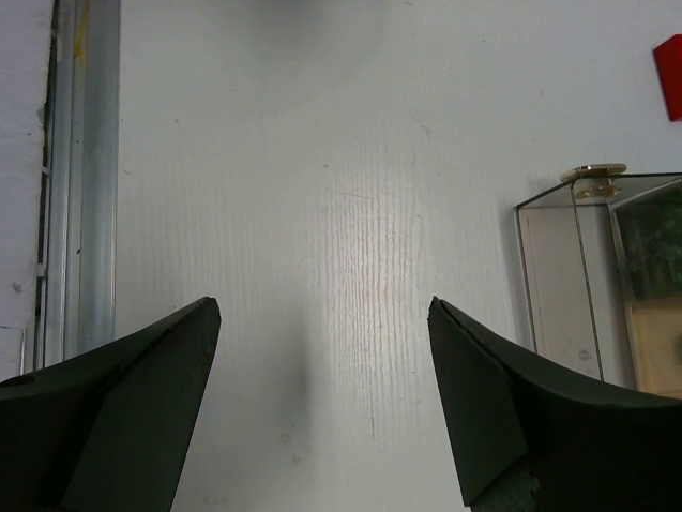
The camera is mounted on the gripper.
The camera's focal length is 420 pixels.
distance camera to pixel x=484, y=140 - 309 mm
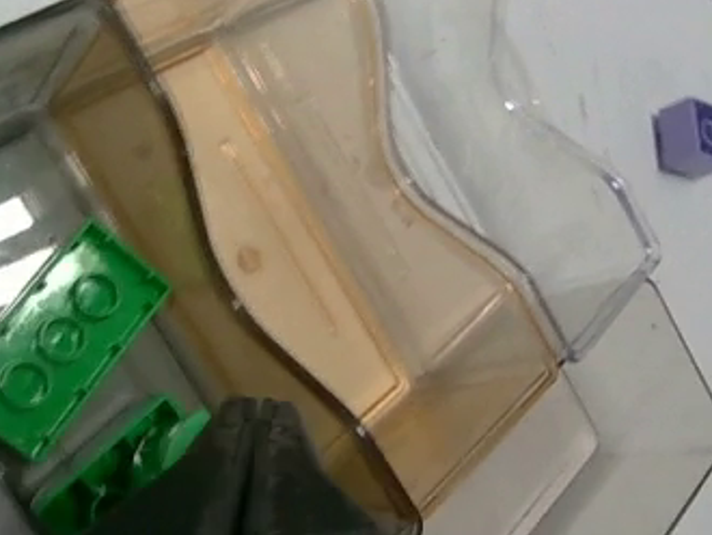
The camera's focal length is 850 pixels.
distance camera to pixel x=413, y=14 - 340 mm
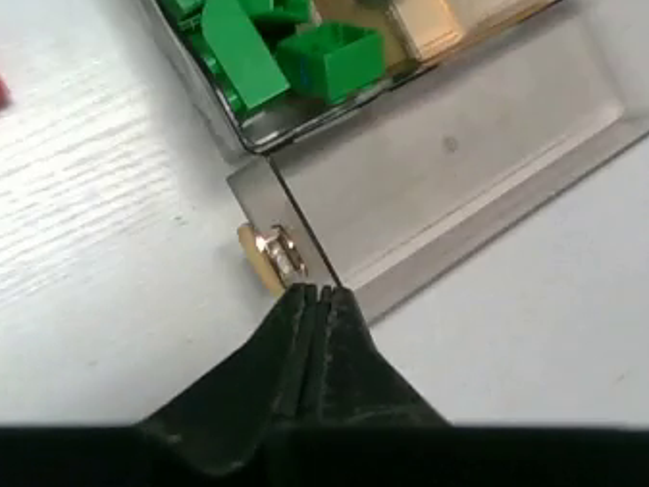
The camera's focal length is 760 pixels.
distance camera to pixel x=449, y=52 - 319 mm
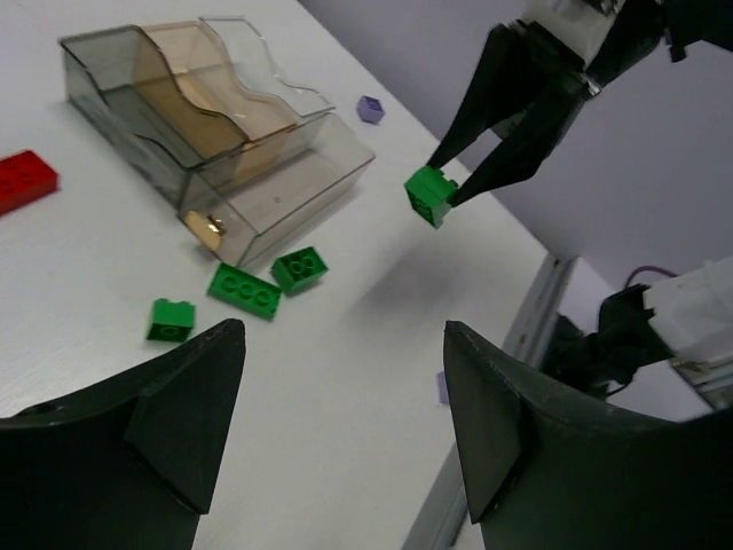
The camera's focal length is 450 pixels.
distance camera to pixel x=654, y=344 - 482 mm
